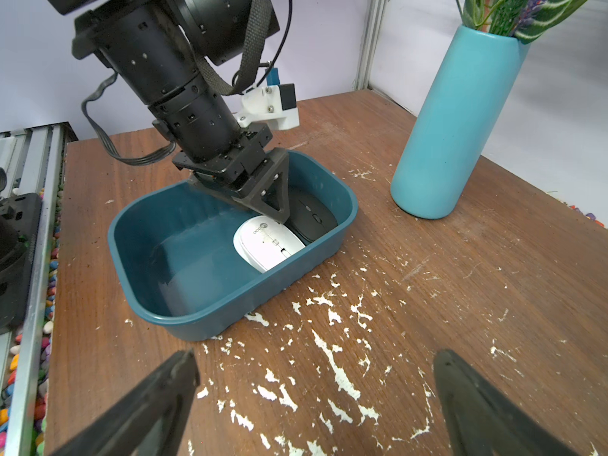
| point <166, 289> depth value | 0.28 m. |
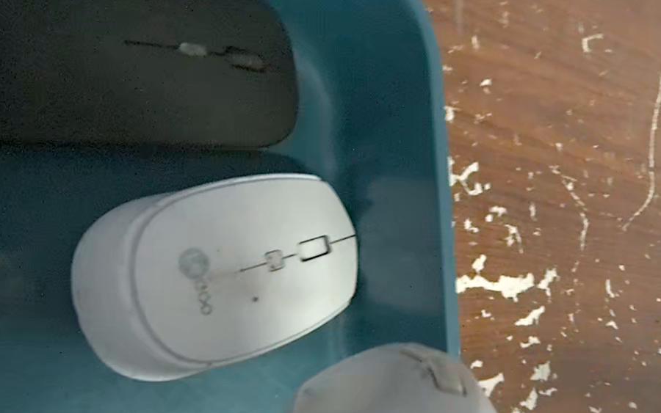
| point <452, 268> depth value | 0.16 m. |
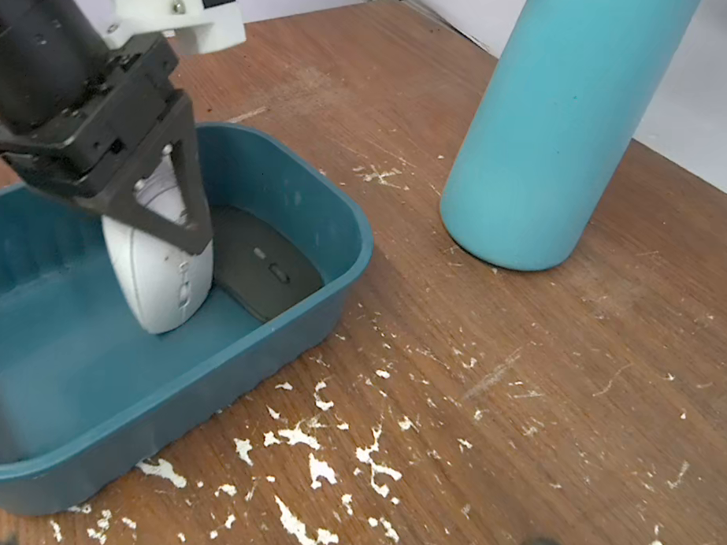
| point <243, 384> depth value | 0.27 m. |
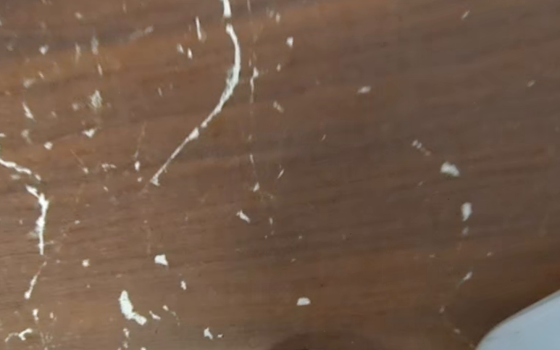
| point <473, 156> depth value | 0.15 m. |
